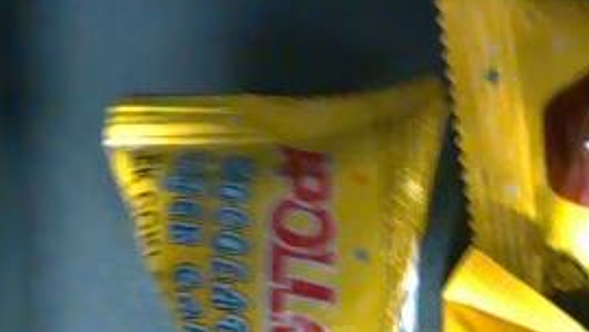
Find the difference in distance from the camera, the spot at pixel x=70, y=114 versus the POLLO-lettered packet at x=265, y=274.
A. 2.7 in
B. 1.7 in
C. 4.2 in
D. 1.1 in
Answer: D. 1.1 in
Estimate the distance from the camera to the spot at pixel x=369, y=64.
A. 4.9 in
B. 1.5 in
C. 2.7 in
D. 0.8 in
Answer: A. 4.9 in
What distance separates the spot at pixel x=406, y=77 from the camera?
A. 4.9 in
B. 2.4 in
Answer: A. 4.9 in
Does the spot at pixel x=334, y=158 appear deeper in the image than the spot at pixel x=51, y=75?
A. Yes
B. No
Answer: B. No
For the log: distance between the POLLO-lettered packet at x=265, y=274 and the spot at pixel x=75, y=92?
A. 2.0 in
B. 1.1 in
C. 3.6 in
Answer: A. 2.0 in
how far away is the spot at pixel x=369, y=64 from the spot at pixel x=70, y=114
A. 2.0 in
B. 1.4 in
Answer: A. 2.0 in
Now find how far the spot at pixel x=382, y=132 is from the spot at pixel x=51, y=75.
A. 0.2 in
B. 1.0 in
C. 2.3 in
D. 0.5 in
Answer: C. 2.3 in
